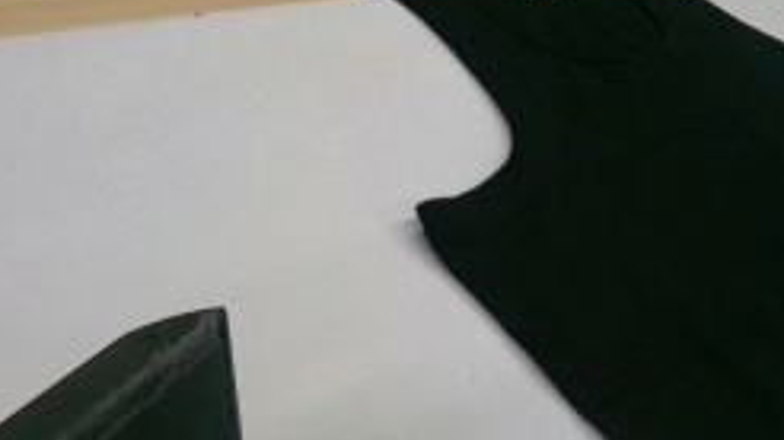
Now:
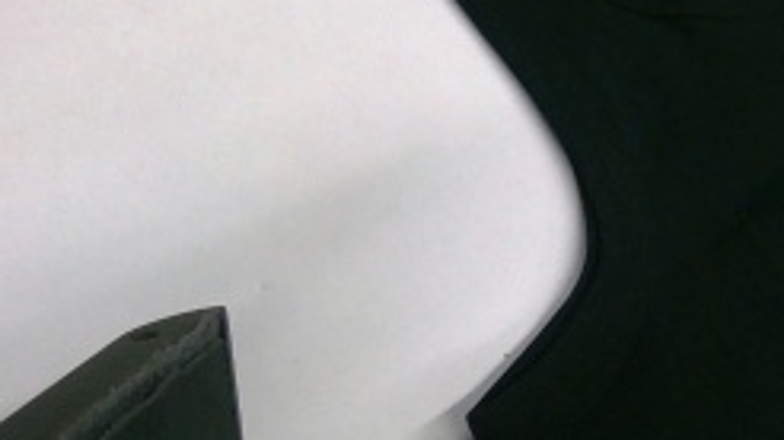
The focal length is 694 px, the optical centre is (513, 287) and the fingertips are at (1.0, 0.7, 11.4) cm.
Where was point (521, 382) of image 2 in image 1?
[454, 201]
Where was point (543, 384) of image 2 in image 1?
[468, 204]
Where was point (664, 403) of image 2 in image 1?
[547, 227]
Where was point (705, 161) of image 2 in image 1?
[600, 126]
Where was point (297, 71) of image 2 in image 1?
[344, 70]
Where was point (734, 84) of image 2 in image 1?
[630, 95]
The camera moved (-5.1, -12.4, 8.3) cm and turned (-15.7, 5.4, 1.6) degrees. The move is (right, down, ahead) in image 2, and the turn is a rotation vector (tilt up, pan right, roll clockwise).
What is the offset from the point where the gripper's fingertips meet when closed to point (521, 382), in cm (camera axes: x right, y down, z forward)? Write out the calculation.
Same point in image 1: (454, 201)
Lens distortion: small
With the camera's turn undone = (454, 201) rotated by (15.7, -5.4, -1.6) degrees = (374, -4)
Disparity in y = -4 - 382 = -386 px
Pixels from centre = -4 - 287 = -291 px
Depth = (focal length × move down - pixels from centre × move ahead) / disparity = (694 × (-12.4) - (-291) × 8.3) / (-386) = (-8605.6 - (-2415.3)) / (-386) = -6190.3 / (-386) = 16.0 cm
Right of the camera = (x - centre x) × depth / focal length = (521 - 513) × 16.0 / 694 = 0.2 cm
Down from the camera = (y - centre y) × depth / focal length = (382 - 287) × 16.0 / 694 = 2.2 cm
Offset = (right, down, depth) - fingertips = (0.2, 2.2, 16.0) - (1.0, 0.7, 11.4) = (-0.8, 1.5, 4.6) cm
Between the fingers? no
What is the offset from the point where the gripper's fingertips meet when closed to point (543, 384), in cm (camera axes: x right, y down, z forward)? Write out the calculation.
Same point in image 1: (468, 204)
Lens distortion: small
With the camera's turn undone = (468, 204) rotated by (15.7, -5.4, -1.6) degrees = (390, -1)
Disparity in y = -1 - 384 = -385 px
Pixels from centre = -1 - 287 = -288 px
Depth = (focal length × move down - pixels from centre × move ahead) / disparity = (694 × (-12.4) - (-288) × 8.3) / (-385) = (-8605.6 - (-2390.4)) / (-385) = -6215.2 / (-385) = 16.1 cm
Right of the camera = (x - centre x) × depth / focal length = (543 - 513) × 16.1 / 694 = 0.7 cm
Down from the camera = (y - centre y) × depth / focal length = (384 - 287) × 16.1 / 694 = 2.3 cm
Offset = (right, down, depth) - fingertips = (0.7, 2.3, 16.1) - (1.0, 0.7, 11.4) = (-0.3, 1.6, 4.7) cm
Between the fingers? no
